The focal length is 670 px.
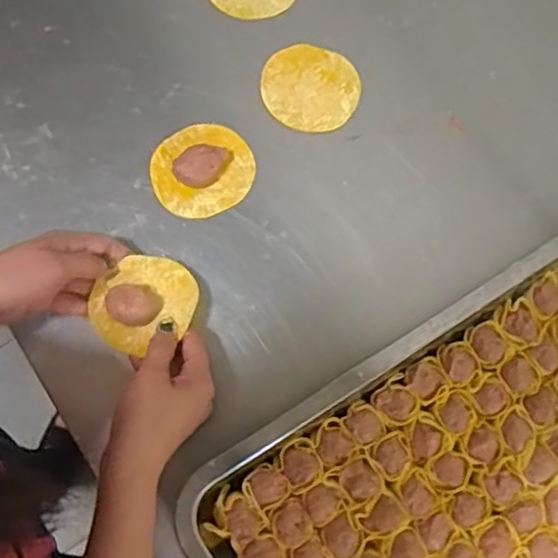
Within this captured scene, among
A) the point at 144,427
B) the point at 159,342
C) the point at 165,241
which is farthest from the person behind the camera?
the point at 165,241

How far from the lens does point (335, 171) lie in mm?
569

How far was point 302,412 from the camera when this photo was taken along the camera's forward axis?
1.573 feet

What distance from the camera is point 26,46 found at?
1.921ft

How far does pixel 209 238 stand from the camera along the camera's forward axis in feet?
1.812

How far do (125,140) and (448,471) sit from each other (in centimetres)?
36.9

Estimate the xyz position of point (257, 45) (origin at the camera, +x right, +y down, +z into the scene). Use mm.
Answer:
(-19, -204, 590)

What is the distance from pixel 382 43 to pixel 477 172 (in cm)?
14.3

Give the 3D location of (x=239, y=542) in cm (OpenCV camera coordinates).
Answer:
(-2.7, 18.5, 47.2)

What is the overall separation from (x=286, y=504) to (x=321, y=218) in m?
0.227

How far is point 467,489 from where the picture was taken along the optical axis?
0.488 meters

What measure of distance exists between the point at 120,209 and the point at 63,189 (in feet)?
0.171

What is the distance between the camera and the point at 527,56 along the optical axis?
0.614 m

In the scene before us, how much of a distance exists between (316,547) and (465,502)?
0.113m

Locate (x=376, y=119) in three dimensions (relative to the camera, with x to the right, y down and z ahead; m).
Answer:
(0.084, -0.137, 0.579)

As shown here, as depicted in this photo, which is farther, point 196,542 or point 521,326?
point 521,326

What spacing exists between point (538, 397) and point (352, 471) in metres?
0.151

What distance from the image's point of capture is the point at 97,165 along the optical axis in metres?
0.566

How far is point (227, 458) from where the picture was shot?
1.547 feet

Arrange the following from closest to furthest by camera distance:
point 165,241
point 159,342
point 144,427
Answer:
point 144,427
point 159,342
point 165,241

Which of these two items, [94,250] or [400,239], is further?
[400,239]

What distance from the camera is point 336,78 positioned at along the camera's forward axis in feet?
1.921

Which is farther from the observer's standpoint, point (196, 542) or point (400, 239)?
point (400, 239)
